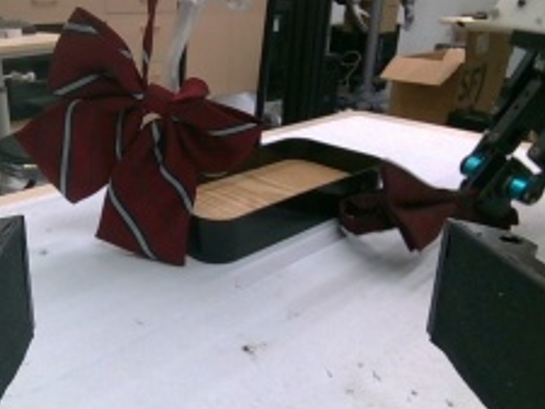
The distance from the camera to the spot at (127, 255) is 32.9 cm.
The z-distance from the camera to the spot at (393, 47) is 387.5 cm.
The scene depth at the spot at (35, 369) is 22.2 cm.
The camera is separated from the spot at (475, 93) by 245.3 cm.
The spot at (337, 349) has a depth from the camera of 26.2 cm.
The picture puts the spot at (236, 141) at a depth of 31.2 cm.
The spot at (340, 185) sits 39.8 cm from the camera.
